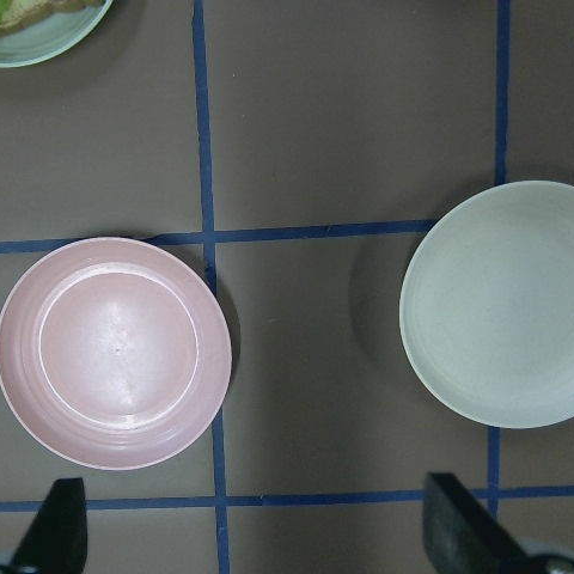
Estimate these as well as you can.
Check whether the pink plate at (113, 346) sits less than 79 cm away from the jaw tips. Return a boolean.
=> True
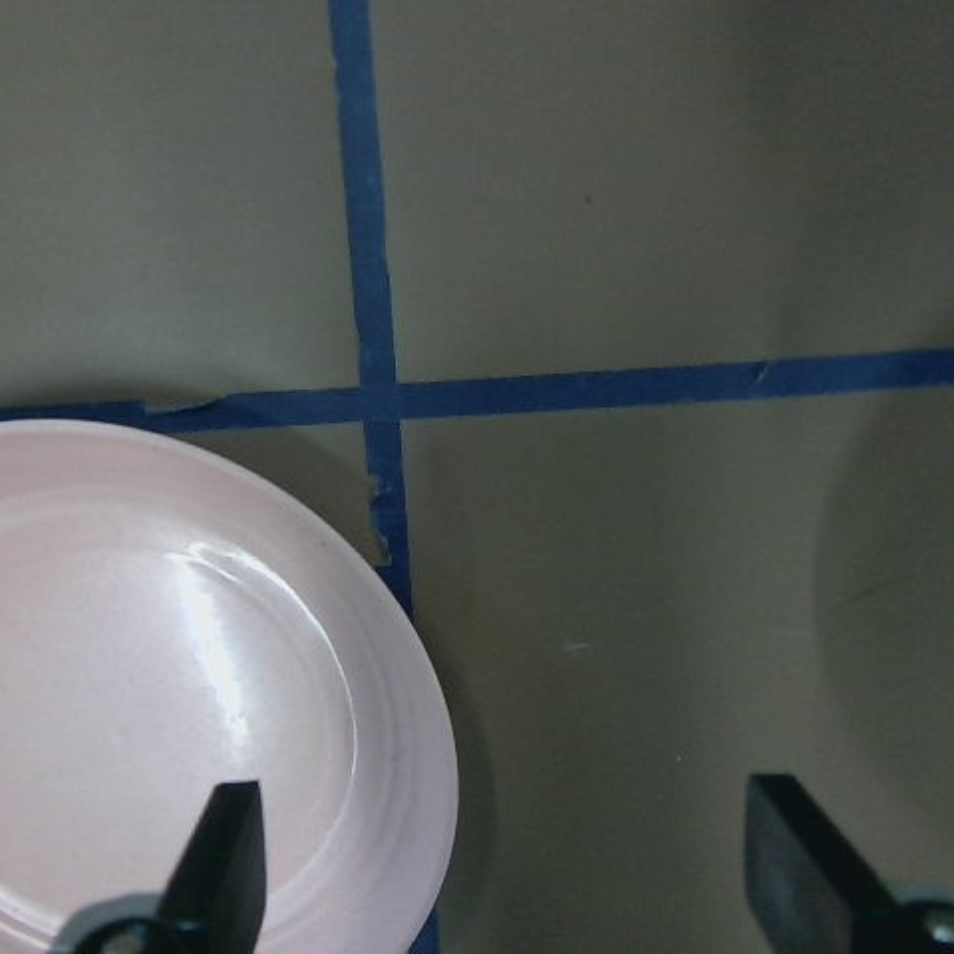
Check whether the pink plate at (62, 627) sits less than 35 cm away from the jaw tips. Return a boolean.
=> True
